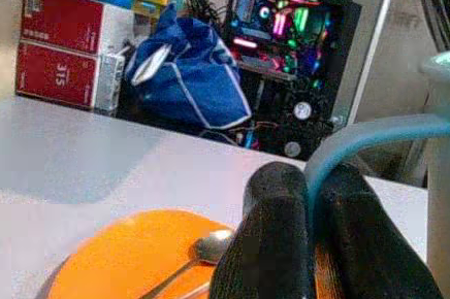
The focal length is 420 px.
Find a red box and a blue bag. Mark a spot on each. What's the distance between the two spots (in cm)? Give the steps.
Red box: pixel (62, 48), depth ≈ 81.9 cm
Blue bag: pixel (186, 72), depth ≈ 89.5 cm
Difference in the image plane ≈ 23.0 cm
Depth difference = 89.5 - 81.9 = 7.6 cm
Straight-line distance = sqrt(difference in the image plane^2 + depth difference^2) = sqrt(23.0^2 + 7.6^2) = 24.2 cm
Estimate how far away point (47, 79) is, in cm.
83.0
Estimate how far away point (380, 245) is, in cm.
6.7
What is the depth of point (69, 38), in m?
0.815
